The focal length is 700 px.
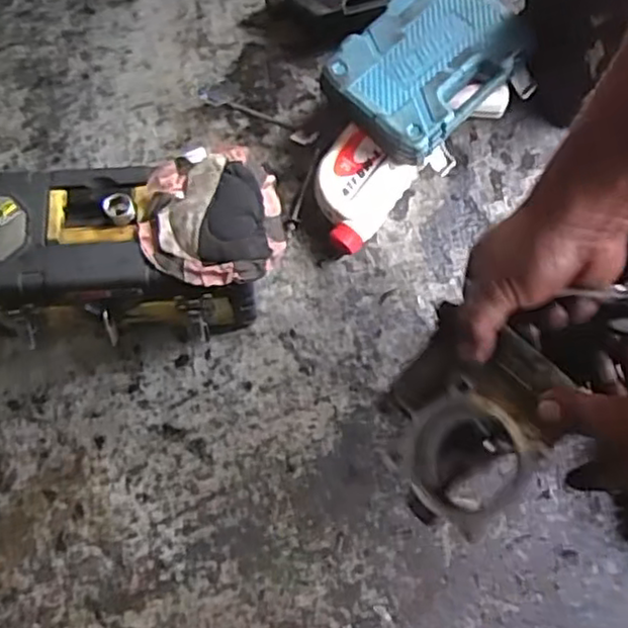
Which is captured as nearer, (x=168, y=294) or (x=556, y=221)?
(x=556, y=221)

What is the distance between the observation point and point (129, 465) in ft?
3.013

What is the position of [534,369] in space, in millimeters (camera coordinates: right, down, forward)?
(140, 35, 445)

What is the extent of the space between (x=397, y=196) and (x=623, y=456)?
65.4 centimetres

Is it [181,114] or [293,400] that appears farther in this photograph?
[181,114]

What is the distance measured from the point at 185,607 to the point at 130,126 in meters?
0.676

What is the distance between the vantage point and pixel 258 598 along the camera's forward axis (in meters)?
0.881

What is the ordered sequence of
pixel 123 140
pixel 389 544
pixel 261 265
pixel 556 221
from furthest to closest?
pixel 123 140
pixel 389 544
pixel 261 265
pixel 556 221

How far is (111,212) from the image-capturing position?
80.8 cm

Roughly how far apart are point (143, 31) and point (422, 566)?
888mm

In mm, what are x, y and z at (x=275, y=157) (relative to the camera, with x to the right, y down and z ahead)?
(-58, -236, 1036)

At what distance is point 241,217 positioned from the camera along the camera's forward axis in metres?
0.815

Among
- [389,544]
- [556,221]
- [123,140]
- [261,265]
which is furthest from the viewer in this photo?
[123,140]

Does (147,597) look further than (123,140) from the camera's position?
No

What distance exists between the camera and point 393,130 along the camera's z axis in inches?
36.70

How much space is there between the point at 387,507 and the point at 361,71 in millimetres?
593

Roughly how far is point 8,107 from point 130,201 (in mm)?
381

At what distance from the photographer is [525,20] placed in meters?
0.993

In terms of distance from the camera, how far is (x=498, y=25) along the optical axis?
3.175 feet

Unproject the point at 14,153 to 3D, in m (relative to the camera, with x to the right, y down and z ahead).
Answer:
(-0.446, -0.240, 1.024)

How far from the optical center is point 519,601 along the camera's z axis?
88.4 centimetres

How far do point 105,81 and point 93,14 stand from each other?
128 millimetres

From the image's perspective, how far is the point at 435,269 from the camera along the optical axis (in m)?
1.002
